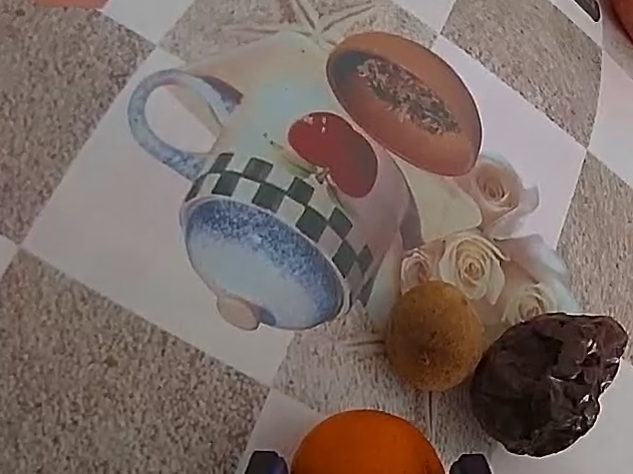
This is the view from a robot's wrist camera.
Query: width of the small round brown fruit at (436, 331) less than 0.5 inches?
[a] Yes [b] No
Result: b
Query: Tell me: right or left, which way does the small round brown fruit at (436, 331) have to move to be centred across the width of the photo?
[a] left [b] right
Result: a
